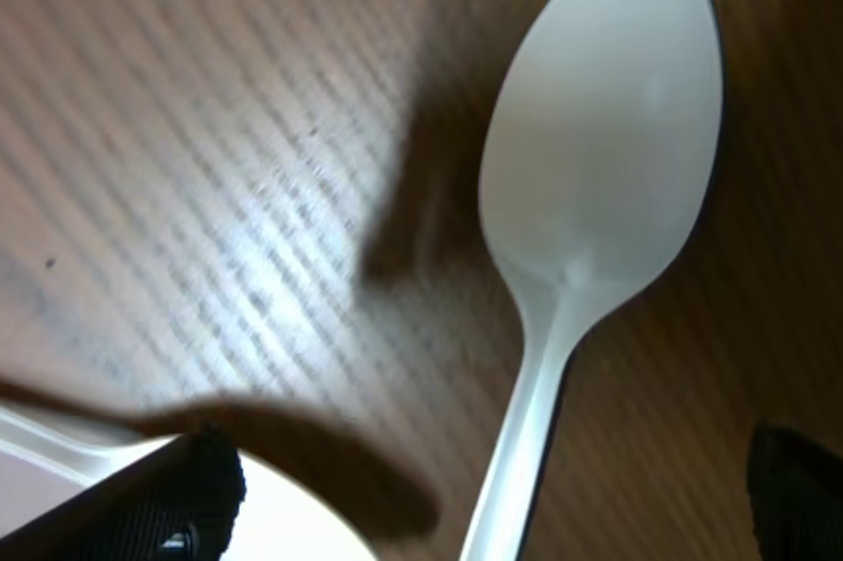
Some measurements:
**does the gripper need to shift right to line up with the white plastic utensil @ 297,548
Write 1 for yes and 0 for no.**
0

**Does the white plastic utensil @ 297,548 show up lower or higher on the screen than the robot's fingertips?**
In the photo, the white plastic utensil @ 297,548 appears lower than the robot's fingertips.

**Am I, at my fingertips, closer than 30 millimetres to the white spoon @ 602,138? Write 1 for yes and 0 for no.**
0

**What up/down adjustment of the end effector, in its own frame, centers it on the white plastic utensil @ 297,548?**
43 millimetres down in the wrist view.

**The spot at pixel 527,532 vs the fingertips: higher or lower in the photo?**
The spot at pixel 527,532 is lower in the photo.

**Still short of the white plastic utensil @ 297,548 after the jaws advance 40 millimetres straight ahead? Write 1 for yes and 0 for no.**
0

